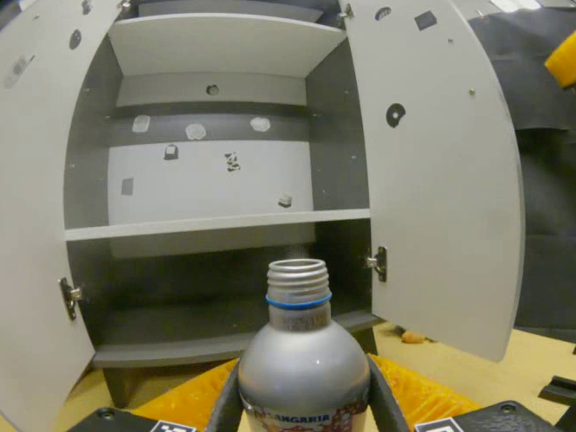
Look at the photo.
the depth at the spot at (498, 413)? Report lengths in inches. 2.0 inches
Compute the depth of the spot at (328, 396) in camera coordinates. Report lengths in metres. 0.084 metres
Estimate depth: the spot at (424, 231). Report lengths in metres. 0.318 metres
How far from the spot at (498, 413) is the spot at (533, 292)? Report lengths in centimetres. 107.3 centimetres
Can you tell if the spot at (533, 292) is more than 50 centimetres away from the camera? yes
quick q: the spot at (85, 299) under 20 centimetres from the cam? no
